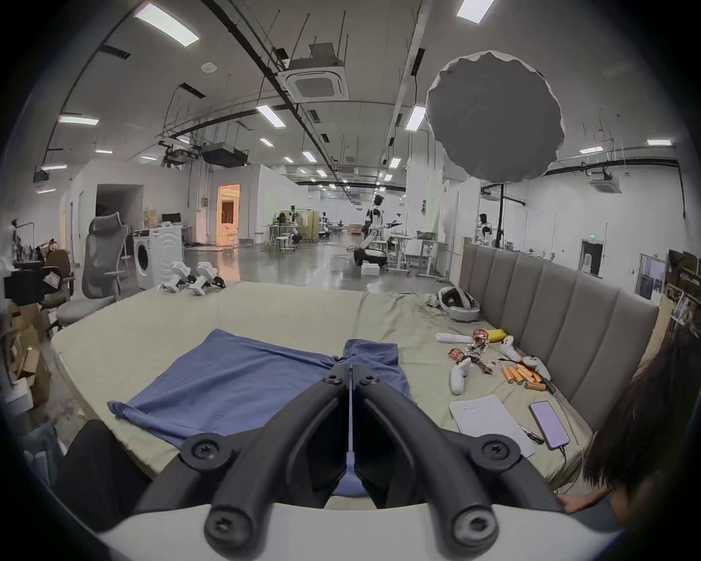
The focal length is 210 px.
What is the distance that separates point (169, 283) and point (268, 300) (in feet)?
2.228

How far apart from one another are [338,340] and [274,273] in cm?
321.3

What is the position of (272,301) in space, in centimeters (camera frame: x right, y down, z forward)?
(-38.7, 9.9, 97.7)

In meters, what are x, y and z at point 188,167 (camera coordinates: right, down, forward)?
(-5.682, -4.004, 5.102)

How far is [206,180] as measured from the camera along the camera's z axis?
18.853 ft

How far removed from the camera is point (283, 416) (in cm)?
6.3

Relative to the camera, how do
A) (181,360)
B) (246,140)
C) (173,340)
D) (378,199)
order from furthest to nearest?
(246,140) > (378,199) > (173,340) > (181,360)

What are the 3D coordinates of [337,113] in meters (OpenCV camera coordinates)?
(-0.437, -5.740, 5.626)

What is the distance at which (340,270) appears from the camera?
159.98 inches

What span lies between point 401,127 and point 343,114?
6.700 feet

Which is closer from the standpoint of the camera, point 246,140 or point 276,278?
point 276,278

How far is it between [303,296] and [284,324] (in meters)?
0.321

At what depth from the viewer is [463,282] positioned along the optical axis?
1101 millimetres

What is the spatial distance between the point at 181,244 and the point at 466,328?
3247 mm

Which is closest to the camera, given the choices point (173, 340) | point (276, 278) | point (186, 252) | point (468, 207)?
point (173, 340)

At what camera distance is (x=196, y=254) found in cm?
476.1

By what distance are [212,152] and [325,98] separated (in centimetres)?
447.7

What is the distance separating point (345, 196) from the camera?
703.7 centimetres

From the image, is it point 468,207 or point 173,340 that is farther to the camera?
point 468,207

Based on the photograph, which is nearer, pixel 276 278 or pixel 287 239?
pixel 276 278

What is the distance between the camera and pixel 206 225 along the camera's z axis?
6.268 metres

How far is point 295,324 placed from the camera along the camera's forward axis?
770 millimetres

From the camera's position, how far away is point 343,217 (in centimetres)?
720.2
